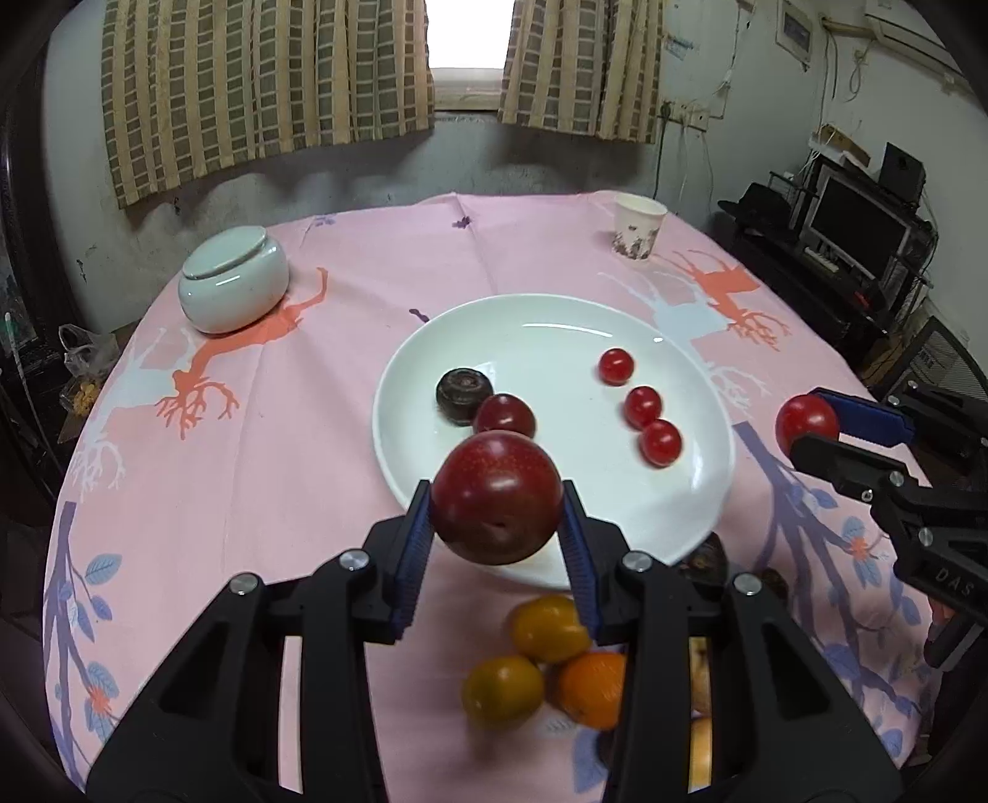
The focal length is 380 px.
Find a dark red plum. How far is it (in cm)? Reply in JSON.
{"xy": [496, 498], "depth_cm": 9.5}
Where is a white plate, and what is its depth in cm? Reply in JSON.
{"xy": [692, 495], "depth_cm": 22.7}
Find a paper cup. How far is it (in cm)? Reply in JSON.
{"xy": [640, 232], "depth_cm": 43.3}
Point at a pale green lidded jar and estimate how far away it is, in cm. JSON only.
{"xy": [235, 288], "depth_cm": 31.0}
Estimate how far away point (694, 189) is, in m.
1.088
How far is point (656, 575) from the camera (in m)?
0.070
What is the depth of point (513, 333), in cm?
32.9
